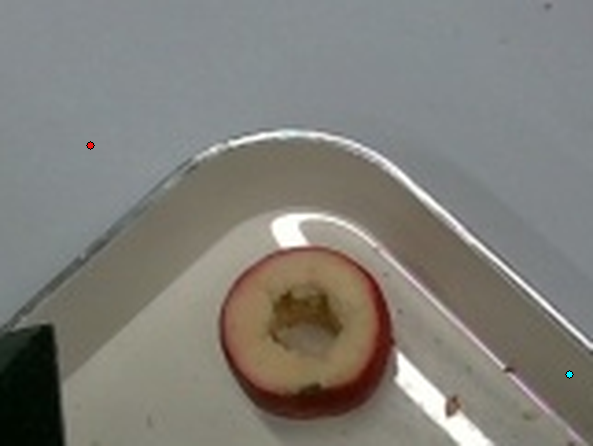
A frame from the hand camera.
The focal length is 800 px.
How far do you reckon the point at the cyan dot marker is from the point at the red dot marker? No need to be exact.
approx. 0.11 m
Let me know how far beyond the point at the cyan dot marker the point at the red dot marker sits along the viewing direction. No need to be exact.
approx. 0.05 m
